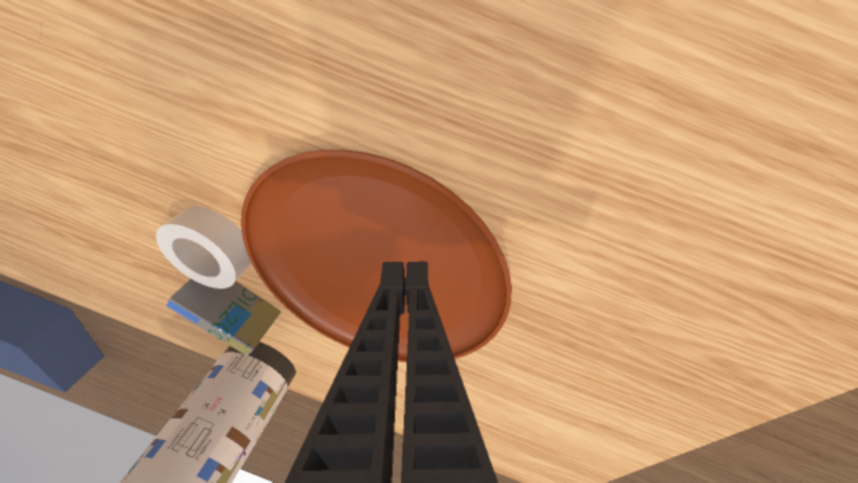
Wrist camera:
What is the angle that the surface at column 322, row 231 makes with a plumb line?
About 90°
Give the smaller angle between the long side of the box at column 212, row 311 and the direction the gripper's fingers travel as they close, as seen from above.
About 40°
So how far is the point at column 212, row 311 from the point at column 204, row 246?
About 2.2 inches
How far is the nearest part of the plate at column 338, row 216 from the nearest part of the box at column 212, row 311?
About 1.0 inches
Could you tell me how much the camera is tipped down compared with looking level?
About 48°
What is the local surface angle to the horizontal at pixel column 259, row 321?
About 90°
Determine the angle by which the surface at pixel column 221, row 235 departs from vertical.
About 0°
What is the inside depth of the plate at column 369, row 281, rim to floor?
About 0.3 inches
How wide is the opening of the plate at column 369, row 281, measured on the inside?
About 6.1 inches
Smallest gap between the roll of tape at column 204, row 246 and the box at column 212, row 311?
About 0.2 inches
